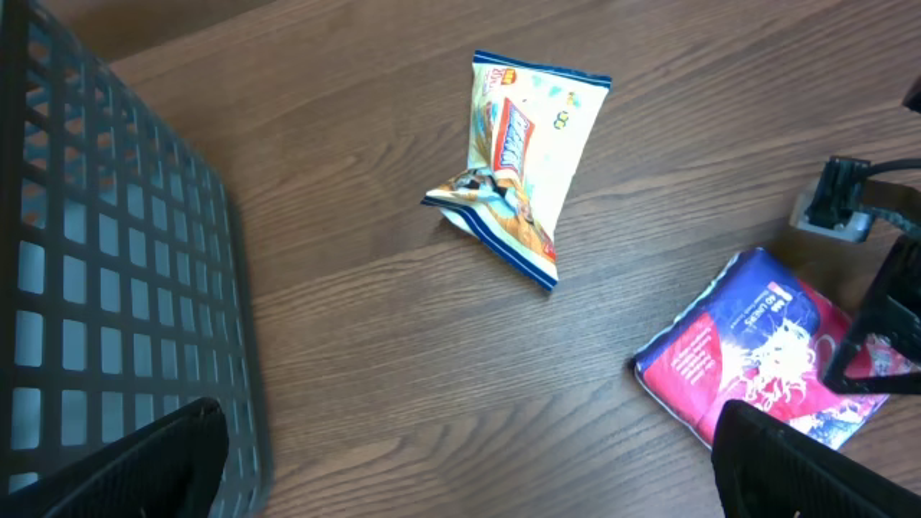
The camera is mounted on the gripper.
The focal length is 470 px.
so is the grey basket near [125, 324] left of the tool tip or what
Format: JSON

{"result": true}

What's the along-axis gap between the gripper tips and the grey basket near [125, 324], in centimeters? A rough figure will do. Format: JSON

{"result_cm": 16}

